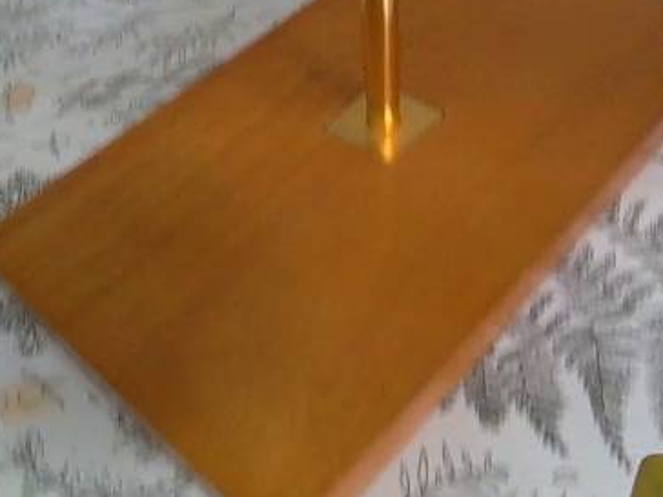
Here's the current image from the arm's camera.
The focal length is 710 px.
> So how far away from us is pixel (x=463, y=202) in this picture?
0.185 meters
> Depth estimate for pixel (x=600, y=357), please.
0.175 meters
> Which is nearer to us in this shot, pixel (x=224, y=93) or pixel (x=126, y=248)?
pixel (x=126, y=248)
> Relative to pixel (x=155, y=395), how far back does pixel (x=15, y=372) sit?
0.026 meters
